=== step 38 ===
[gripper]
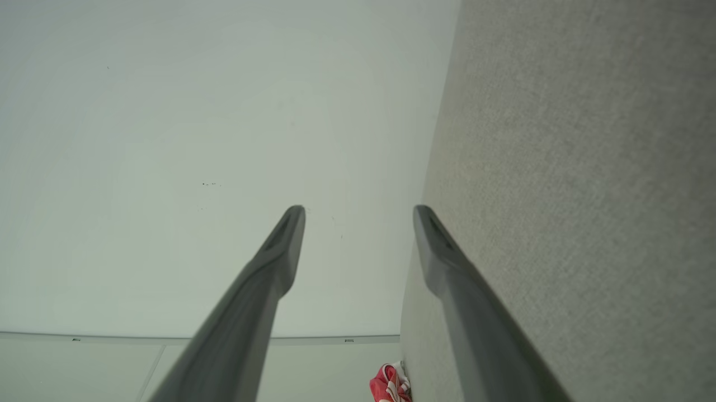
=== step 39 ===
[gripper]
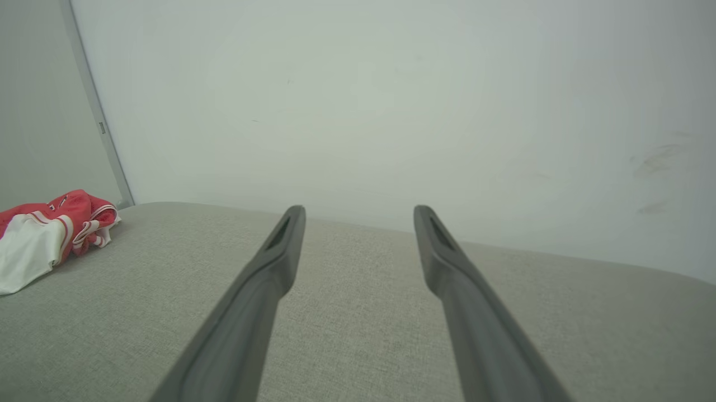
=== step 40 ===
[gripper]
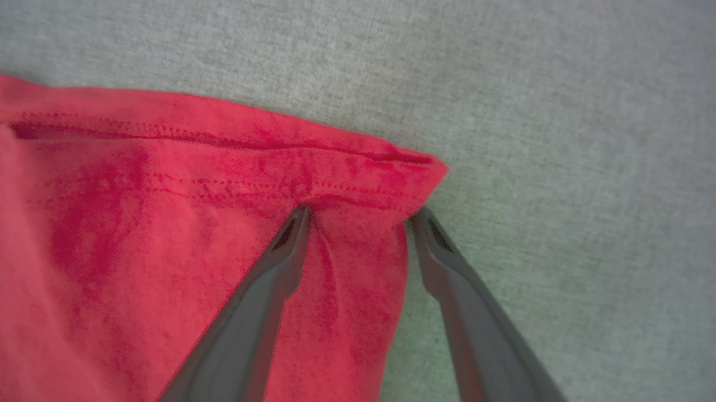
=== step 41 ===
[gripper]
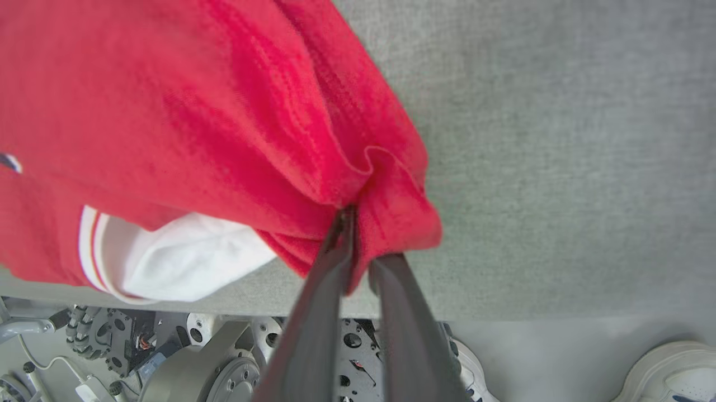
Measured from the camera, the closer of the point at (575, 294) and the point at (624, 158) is the point at (624, 158).
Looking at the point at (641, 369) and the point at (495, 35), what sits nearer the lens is the point at (495, 35).
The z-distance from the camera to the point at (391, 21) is 85 mm.
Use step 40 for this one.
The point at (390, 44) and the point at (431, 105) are 27 mm apart.
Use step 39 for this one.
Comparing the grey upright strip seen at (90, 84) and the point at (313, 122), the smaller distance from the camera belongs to the point at (313, 122).
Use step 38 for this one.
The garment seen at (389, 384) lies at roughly 553 mm from the camera.
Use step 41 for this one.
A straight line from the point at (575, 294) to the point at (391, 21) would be 125 mm long.
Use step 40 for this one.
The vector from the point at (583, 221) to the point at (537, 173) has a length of 27 mm.
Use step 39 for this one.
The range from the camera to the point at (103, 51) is 787 mm.
